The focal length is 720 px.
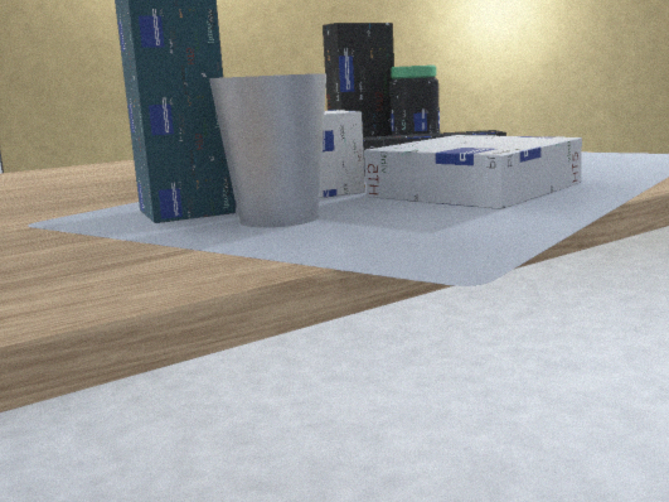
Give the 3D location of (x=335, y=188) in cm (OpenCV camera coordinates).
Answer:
(0.2, -5.9, 68.0)

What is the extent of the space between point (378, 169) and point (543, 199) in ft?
0.491

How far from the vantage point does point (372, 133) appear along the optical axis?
953mm

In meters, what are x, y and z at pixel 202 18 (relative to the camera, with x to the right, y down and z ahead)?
(-0.105, -0.186, 0.579)

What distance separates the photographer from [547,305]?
2.411 metres

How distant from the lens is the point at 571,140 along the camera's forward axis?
2.137ft

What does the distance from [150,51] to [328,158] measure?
18.5 centimetres

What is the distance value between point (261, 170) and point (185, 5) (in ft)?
0.498

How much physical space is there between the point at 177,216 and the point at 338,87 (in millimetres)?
394

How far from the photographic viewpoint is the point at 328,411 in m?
1.758

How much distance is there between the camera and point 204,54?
1.920ft

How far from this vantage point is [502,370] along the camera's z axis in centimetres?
192.0

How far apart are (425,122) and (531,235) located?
1.513 ft

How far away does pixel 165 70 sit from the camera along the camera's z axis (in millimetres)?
576

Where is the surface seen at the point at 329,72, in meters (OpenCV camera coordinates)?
(-0.006, -0.234, 0.939)

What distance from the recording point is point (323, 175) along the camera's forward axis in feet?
2.208

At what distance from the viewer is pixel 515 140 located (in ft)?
2.196
